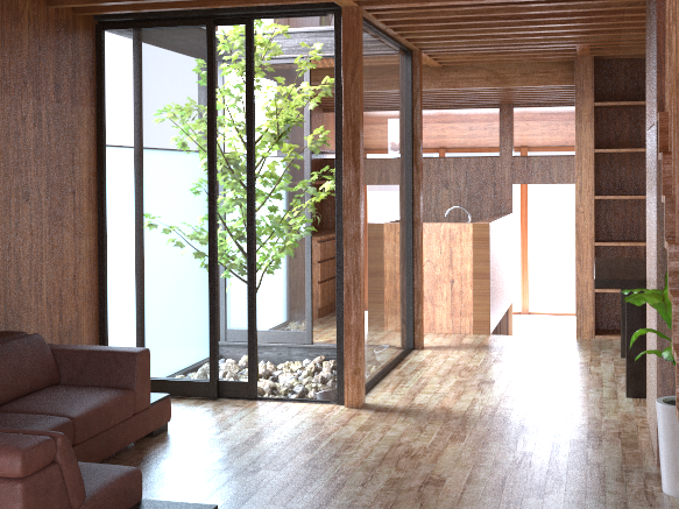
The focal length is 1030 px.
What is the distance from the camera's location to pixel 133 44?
6189mm

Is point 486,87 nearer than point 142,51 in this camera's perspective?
No

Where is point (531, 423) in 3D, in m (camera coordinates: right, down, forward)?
(1.03, 0.90, 5.59)

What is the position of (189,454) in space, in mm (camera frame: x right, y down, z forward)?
(-719, 955, 4984)

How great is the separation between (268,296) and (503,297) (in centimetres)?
271

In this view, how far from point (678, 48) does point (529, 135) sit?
7146 mm

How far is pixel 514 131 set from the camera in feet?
36.2

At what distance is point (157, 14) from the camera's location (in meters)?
6.10

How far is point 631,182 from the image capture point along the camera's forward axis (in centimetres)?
870

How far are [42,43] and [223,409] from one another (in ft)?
7.52

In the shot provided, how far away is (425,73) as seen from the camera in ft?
29.8

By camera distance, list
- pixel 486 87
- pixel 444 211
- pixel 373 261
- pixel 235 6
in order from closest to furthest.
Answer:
pixel 235 6, pixel 373 261, pixel 486 87, pixel 444 211

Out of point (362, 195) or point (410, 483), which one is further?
point (362, 195)

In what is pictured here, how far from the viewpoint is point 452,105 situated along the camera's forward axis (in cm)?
1112

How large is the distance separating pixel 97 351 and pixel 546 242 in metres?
8.92

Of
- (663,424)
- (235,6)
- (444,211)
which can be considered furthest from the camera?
(444,211)

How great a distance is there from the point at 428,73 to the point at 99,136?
12.2ft

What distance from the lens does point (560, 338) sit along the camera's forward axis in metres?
8.51

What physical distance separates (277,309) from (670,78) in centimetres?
453

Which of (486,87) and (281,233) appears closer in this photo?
(281,233)

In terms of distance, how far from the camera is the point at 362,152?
19.5 ft

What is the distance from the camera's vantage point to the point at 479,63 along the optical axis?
8.79 m

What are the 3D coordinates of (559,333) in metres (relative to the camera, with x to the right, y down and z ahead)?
(2.46, 0.88, 11.66)
